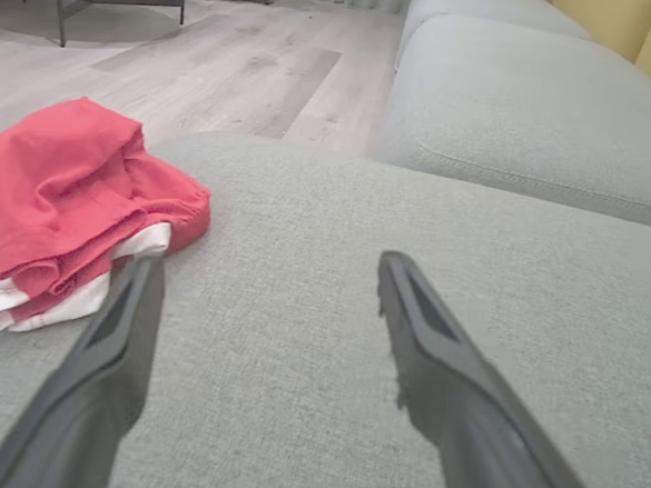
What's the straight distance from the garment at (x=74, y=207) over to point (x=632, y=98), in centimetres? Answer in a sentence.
In the real scene, the garment at (x=74, y=207) and point (x=632, y=98) are separated by 97 cm, point to point.
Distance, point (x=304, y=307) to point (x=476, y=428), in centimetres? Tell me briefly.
The straight-line distance between point (x=304, y=307) and point (x=476, y=428) is 25 cm.
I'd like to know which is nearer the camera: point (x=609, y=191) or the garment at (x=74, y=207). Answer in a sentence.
Of point (x=609, y=191) and the garment at (x=74, y=207), the one in front from the camera's view is the garment at (x=74, y=207).
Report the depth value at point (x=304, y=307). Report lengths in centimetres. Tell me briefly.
Point (x=304, y=307) sits 32 cm from the camera.
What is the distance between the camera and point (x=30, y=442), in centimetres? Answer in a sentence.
From where the picture was taken, point (x=30, y=442) is about 6 cm away.
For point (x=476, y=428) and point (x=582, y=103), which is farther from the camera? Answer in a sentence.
Of point (x=476, y=428) and point (x=582, y=103), the one sitting further away is point (x=582, y=103).
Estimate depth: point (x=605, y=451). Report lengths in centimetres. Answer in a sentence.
Relative to the camera, point (x=605, y=451) sits at a depth of 27 cm.
